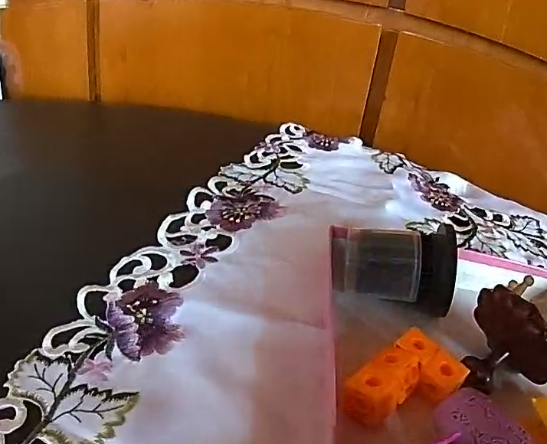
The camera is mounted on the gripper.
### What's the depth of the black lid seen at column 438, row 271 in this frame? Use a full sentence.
From where the picture was taken, the black lid seen at column 438, row 271 is about 10.1 in away.

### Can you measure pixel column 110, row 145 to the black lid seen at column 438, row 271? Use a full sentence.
Between pixel column 110, row 145 and the black lid seen at column 438, row 271, the distance is 14.4 in.

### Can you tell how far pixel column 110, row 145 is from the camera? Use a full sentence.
Seen from the camera, pixel column 110, row 145 lies at a depth of 19.1 in.

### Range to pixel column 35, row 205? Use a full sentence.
From the lens, pixel column 35, row 205 is about 14.6 in away.

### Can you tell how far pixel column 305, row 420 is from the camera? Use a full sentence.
The photo places pixel column 305, row 420 at a depth of 8.3 in.

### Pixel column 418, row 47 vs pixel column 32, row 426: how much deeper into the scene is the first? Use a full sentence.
Compared with pixel column 32, row 426, pixel column 418, row 47 is farther from the lens by 11.9 in.

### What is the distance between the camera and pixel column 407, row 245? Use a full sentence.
From the viewpoint of this photo, pixel column 407, row 245 is 10.5 in away.

